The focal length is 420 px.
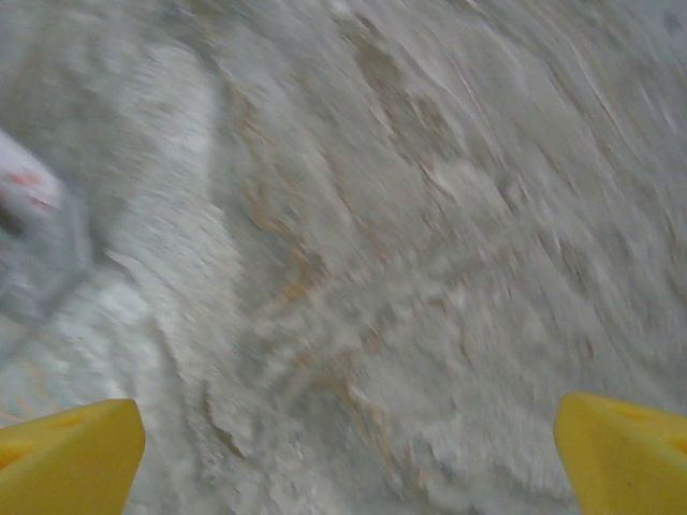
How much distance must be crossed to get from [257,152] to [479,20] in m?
0.194

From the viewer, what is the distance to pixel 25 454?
70mm

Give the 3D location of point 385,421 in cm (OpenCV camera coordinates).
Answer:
(2.1, 8.4, 21.6)

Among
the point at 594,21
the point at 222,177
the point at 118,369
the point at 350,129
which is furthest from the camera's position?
the point at 594,21

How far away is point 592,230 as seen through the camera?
27.7 centimetres

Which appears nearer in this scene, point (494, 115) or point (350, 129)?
point (350, 129)

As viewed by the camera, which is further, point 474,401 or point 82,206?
point 474,401

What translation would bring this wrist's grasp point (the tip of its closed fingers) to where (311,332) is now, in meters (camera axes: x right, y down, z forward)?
(-0.018, 0.003, 0.125)

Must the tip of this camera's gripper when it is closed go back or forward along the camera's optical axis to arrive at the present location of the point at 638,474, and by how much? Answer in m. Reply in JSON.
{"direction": "back", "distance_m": 0.024}

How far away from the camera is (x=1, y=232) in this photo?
193mm

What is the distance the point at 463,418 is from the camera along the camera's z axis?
226 mm

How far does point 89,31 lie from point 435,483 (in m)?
0.306

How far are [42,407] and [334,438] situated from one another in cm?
13.3

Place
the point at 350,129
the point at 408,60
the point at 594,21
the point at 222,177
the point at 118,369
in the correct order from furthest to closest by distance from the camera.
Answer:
the point at 594,21
the point at 408,60
the point at 350,129
the point at 222,177
the point at 118,369

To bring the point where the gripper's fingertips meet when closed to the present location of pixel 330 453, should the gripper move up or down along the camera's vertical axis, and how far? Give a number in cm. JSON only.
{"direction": "down", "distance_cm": 6.1}

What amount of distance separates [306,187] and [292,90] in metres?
0.062

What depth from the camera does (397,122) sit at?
0.857 ft

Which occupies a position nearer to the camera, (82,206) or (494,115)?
(82,206)

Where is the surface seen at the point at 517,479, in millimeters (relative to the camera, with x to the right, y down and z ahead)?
(94, 120, 225)

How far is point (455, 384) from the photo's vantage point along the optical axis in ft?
0.752

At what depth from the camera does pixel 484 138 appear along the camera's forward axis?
0.274 metres

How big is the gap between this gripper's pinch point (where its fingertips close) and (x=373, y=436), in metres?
0.132

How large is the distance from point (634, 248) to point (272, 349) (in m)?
0.249

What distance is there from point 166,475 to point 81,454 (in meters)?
0.134

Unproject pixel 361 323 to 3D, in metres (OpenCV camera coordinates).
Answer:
(0.009, 0.035, 0.226)

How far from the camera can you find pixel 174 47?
0.783 feet

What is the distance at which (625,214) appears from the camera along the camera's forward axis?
0.287 m
